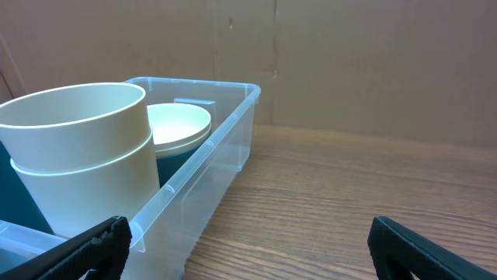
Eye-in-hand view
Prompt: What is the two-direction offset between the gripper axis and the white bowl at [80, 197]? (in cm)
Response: 10.4 centimetres left and 2.7 centimetres down.

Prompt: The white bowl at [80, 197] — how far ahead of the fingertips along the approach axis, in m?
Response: 0.055 metres.

